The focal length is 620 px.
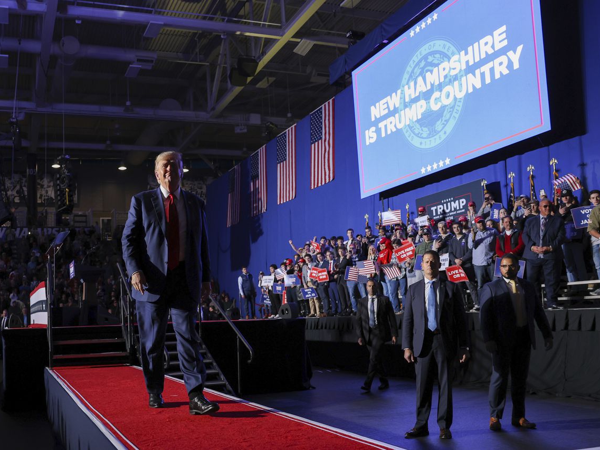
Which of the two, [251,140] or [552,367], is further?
[251,140]

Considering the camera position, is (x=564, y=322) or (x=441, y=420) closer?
(x=441, y=420)

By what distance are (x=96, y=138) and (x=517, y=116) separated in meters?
23.8

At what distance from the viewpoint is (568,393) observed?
23.4 feet

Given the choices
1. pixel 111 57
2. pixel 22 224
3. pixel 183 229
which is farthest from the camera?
pixel 22 224

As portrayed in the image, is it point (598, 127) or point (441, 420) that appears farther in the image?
point (598, 127)

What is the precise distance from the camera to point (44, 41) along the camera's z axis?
53.6 feet

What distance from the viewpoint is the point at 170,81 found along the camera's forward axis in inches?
890

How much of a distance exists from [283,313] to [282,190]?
915 cm

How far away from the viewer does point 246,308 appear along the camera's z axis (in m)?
19.8

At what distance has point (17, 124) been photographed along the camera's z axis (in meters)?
20.9

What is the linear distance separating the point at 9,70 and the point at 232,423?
68.3 ft

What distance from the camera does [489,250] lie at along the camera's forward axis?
31.1ft

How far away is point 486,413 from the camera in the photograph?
630 cm

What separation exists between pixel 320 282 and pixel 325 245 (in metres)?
1.76

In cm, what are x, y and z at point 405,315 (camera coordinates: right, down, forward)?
(87, 75, 517)

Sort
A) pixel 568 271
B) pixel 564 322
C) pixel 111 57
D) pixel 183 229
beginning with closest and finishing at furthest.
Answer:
pixel 183 229, pixel 564 322, pixel 568 271, pixel 111 57

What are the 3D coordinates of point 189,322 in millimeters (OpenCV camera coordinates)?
(-629, 554, 3529)

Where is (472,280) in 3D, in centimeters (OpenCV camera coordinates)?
(288, 93, 1043)

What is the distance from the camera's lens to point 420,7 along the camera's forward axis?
12.8 metres

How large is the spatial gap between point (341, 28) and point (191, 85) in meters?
6.77

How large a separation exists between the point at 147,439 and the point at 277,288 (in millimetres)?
13282

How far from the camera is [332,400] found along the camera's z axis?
26.3 feet
